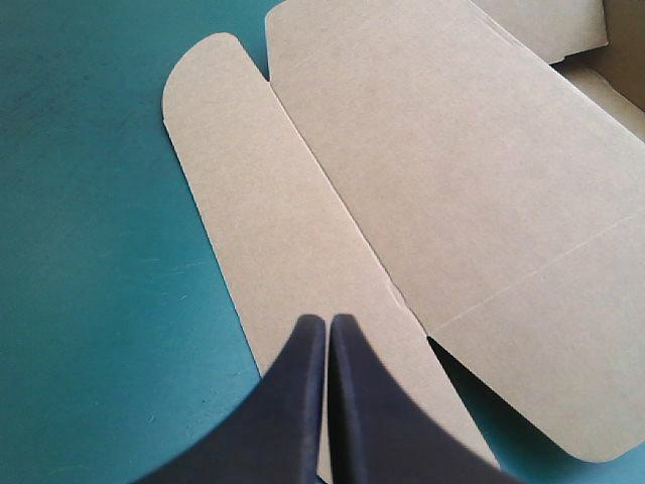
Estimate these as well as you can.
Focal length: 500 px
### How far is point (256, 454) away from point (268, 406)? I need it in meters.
about 0.014 m

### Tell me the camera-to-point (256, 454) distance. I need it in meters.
about 0.065 m

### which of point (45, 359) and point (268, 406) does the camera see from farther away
point (45, 359)

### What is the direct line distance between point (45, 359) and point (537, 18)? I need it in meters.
about 0.498 m

